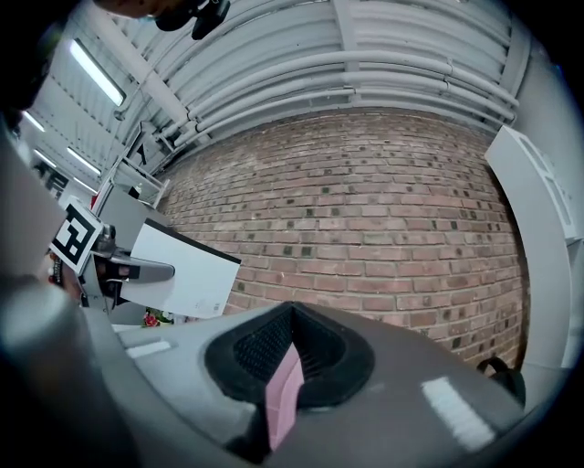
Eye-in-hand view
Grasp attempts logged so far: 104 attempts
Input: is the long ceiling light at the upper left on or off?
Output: The ceiling light is on.
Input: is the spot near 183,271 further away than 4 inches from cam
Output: yes
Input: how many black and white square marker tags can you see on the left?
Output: just one
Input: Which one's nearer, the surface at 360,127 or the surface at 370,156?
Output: the surface at 370,156
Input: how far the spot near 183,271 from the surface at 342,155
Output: 32.1 inches
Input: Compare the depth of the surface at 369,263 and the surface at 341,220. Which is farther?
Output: the surface at 341,220
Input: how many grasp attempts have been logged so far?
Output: 104 attempts have been logged so far.
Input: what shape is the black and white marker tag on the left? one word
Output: Square
